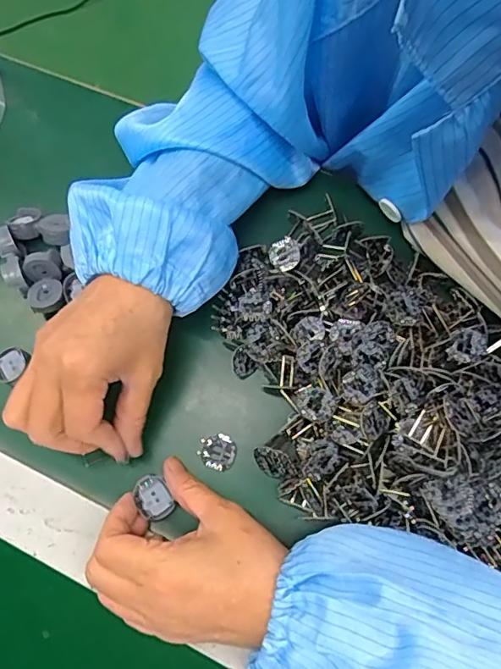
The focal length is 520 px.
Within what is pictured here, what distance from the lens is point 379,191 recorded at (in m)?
0.370

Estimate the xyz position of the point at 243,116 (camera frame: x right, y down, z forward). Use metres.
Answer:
(-0.005, -0.151, 0.358)

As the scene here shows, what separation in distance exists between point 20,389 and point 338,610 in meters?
0.217

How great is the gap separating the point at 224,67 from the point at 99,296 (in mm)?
175

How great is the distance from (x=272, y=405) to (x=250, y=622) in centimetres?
13.8

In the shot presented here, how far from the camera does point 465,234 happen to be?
12.35 inches

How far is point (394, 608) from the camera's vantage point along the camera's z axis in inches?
9.73

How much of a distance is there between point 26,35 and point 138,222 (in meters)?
1.402

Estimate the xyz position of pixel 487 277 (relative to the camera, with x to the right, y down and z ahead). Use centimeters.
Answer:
(14.7, -3.6, 32.1)

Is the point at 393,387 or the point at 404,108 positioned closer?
the point at 404,108

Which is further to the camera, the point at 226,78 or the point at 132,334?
the point at 226,78

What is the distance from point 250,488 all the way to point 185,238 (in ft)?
0.565

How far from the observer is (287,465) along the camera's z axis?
1.107 ft

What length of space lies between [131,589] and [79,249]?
0.682 ft

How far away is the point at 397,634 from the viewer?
243 mm

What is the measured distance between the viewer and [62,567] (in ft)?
1.133

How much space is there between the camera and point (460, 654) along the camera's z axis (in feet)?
0.794

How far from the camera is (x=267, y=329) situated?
1.144 feet

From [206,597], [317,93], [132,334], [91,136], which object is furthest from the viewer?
[91,136]

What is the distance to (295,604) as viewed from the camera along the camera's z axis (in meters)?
0.268

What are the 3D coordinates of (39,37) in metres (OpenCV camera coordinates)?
(-0.571, -0.802, 1.394)

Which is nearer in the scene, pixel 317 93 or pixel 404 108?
pixel 404 108

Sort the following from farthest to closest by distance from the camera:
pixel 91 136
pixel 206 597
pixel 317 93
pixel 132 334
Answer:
pixel 91 136 → pixel 317 93 → pixel 132 334 → pixel 206 597
